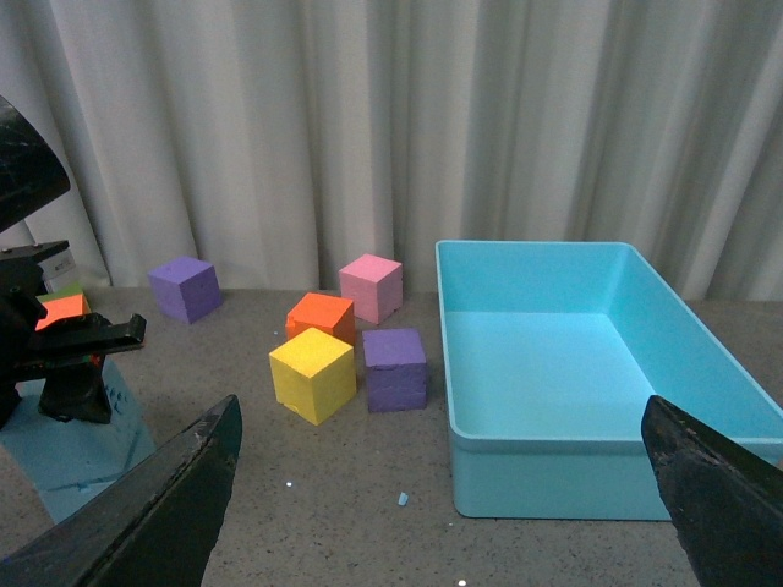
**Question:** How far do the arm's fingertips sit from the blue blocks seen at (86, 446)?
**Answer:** about 32.0 centimetres

